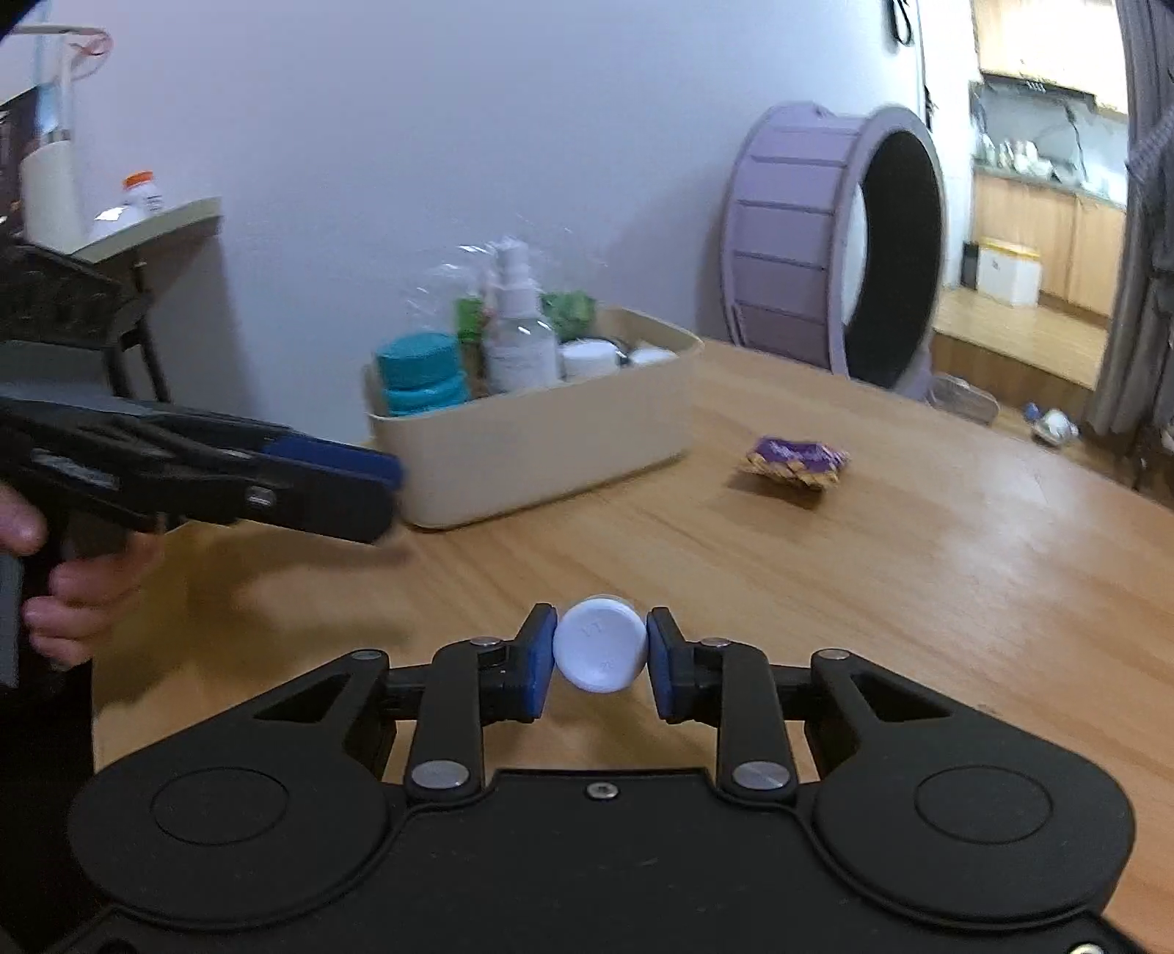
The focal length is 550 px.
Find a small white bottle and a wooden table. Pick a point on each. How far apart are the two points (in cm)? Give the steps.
Small white bottle: at (600, 655), depth ≈ 13.7 cm
Wooden table: at (918, 573), depth ≈ 23.5 cm
Gap across the image ≈ 15.6 cm
Depth gap = 23.5 - 13.7 = 9.8 cm
Straight-line distance = √(gap across the image² + depth gap²) = √(15.6² + 9.8²) = 18.4 cm
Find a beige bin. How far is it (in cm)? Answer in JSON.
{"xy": [544, 448], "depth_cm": 28.9}
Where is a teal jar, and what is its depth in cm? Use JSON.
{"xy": [423, 375], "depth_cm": 27.2}
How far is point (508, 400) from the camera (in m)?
0.265
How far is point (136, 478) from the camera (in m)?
0.104
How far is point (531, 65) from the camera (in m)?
0.767
